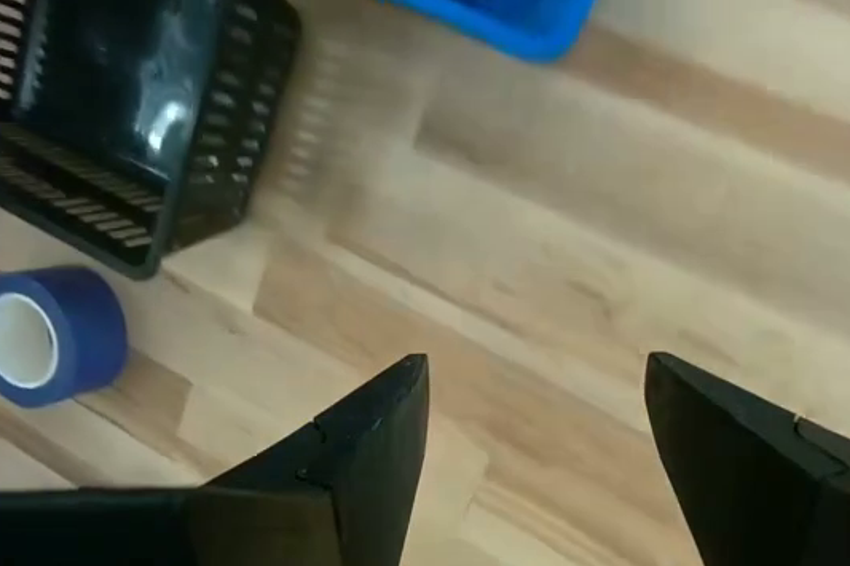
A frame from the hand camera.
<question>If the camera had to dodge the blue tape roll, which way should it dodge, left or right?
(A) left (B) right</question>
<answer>(B)</answer>
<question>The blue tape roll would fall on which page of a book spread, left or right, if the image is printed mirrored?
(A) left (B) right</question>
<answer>(B)</answer>
